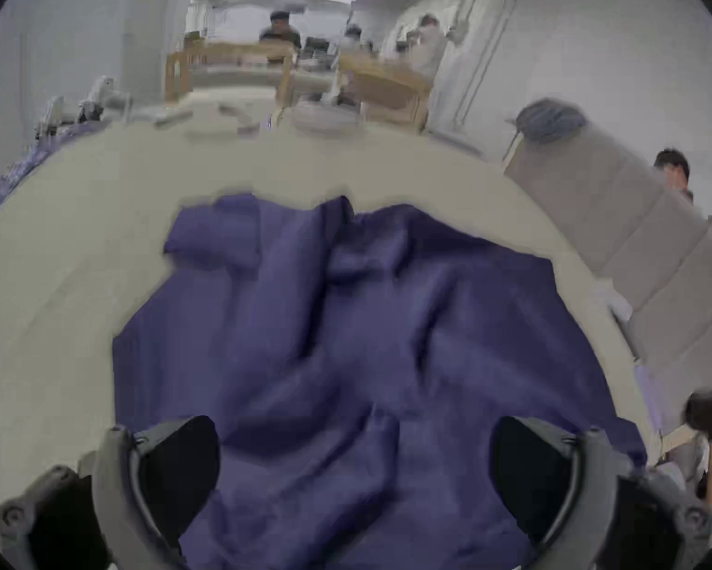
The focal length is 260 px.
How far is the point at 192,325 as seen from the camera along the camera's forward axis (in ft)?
0.60

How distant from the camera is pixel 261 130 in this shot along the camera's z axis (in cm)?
52.4

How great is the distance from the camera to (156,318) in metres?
0.18

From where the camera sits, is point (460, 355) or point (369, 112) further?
point (369, 112)

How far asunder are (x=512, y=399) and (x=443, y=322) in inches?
4.15

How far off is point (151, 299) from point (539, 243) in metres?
0.76

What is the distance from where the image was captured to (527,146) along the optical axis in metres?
0.79

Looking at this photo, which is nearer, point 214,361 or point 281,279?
point 214,361

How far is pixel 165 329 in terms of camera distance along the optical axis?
0.579 ft

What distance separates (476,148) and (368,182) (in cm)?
376.8

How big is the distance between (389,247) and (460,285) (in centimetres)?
11.0

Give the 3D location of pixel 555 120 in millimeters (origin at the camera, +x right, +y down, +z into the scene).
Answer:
(674, -569, 602)

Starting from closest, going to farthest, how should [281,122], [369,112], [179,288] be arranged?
[179,288], [281,122], [369,112]

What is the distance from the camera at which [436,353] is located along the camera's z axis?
234 millimetres

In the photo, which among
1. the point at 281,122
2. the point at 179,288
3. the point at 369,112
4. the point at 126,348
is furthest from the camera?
the point at 369,112

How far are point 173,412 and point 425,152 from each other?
0.87 metres

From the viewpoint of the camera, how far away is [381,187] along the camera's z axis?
0.45 metres

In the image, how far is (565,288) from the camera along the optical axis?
1.461 ft

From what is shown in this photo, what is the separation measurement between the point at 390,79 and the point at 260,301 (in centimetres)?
138.9

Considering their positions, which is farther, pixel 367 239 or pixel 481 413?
pixel 367 239

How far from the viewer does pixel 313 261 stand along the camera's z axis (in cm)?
22.0

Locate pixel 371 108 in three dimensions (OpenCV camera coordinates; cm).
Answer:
(9.2, -104.2, 132.7)

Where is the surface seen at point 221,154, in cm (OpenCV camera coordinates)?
(-23.8, -23.6, 39.4)
